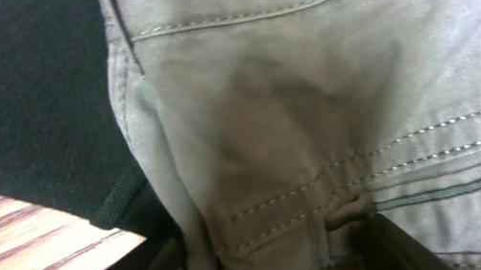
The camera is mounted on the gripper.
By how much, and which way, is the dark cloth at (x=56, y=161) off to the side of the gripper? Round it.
7cm left to line up with the dark cloth at (x=56, y=161).
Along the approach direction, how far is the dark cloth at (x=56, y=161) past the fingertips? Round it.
The dark cloth at (x=56, y=161): 1cm.
